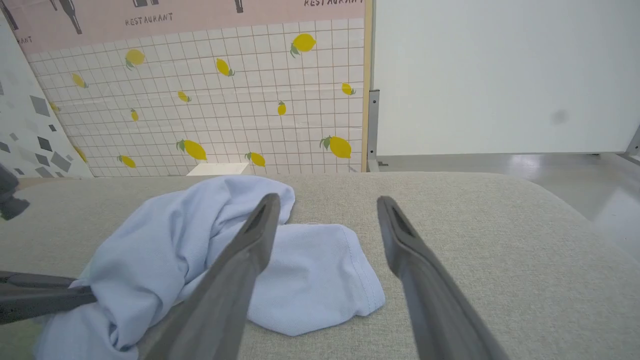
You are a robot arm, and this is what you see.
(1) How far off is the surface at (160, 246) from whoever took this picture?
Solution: 8.6 inches
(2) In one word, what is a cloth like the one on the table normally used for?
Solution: Wiping
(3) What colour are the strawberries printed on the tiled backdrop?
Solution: They're yellow lemons, not strawberries.
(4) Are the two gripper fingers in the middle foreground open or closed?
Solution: The two gripper fingers are open, with a gap between them.
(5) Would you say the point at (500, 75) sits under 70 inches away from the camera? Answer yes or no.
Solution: yes
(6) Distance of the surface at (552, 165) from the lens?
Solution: 44.3 inches
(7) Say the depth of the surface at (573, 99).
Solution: 37.6 inches
